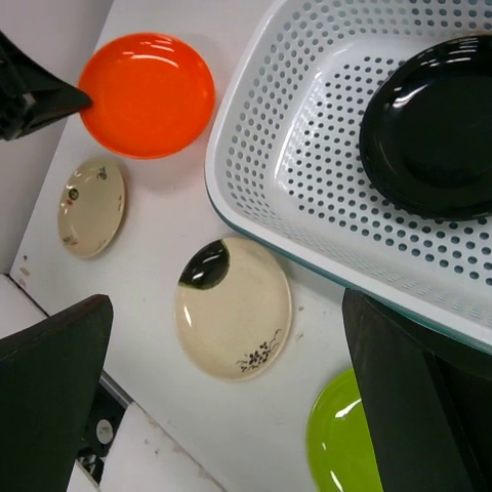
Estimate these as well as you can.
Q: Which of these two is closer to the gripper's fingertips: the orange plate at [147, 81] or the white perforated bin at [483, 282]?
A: The white perforated bin.
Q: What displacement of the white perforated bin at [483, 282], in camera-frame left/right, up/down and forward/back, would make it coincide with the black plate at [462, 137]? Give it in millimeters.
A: Left: 12 mm; up: 114 mm; forward: 8 mm.
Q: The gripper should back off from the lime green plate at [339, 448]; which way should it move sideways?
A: Left.
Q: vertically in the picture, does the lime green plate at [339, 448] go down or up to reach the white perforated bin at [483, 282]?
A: Up.
